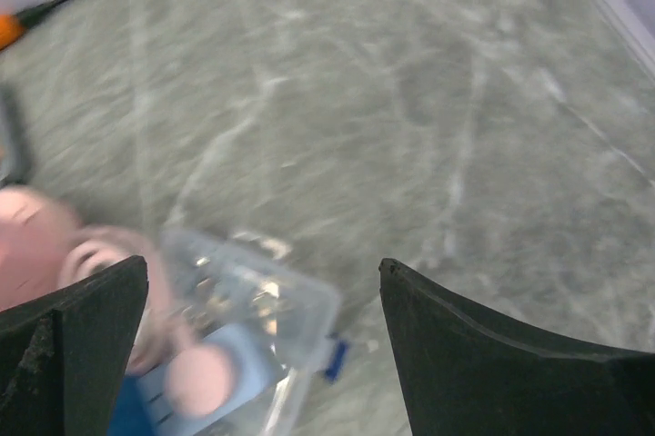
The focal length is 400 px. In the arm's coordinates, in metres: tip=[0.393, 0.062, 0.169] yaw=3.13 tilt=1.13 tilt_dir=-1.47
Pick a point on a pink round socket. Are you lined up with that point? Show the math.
Pink round socket: pixel (200, 371)
Spot straight below the gripper: (317, 289)
Error right in the picture ~ -0.053 m
Error up in the picture ~ -0.049 m
Picture right, in the arm's axes = (cos(yaw), sin(yaw)) = (cos(3.13), sin(3.13)) = (-1.000, 0.012)
Picture up, in the arm's axes = (-sin(yaw), cos(yaw)) = (-0.012, -1.000)
Move = error right * picture right + error up * picture up = -0.053 * (-1.000, 0.012) + (-0.049) * (-0.012, -1.000) = (0.054, 0.048) m
New position = tip + move = (0.393, 0.062) + (0.054, 0.048) = (0.447, 0.110) m
Distance to move = sqrt(0.054**2 + 0.048**2) = 0.072 m
Lined up (within 0.02 m)? 0.072 >= 0.02, so no
